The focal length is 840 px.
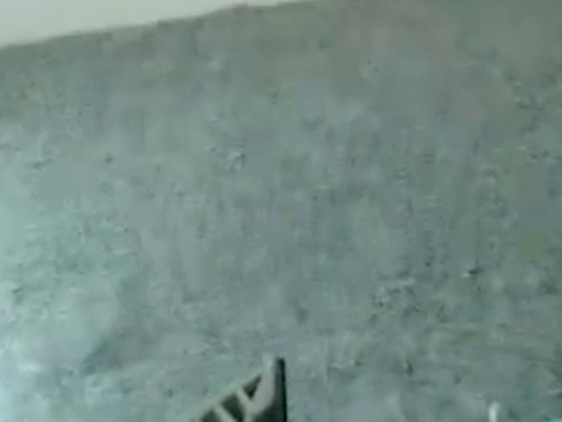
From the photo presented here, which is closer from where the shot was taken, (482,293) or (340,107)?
(482,293)

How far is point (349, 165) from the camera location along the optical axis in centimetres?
34.5

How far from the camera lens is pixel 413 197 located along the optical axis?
1.058 feet

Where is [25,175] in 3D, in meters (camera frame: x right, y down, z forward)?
(-0.116, -0.016, 0.402)

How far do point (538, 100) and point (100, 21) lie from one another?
0.282m

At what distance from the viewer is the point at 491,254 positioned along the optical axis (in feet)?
0.964

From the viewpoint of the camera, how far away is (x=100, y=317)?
1.083 ft

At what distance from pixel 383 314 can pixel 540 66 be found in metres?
0.138

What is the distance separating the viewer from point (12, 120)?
43.4 cm

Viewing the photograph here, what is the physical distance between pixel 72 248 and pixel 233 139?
0.082 m

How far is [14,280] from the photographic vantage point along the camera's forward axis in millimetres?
358

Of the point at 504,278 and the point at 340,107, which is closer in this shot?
the point at 504,278

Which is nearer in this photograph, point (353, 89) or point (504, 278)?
point (504, 278)

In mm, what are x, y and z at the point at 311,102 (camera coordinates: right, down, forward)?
(14, -49, 380)

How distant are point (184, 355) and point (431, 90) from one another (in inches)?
6.05

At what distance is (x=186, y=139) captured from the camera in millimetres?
388

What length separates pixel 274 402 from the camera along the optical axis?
0.390ft

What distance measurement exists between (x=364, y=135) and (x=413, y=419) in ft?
0.444

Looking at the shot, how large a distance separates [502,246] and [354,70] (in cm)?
12.8

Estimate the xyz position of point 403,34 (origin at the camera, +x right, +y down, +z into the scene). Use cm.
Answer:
(5.7, -8.2, 39.4)

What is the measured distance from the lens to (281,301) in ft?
1.009
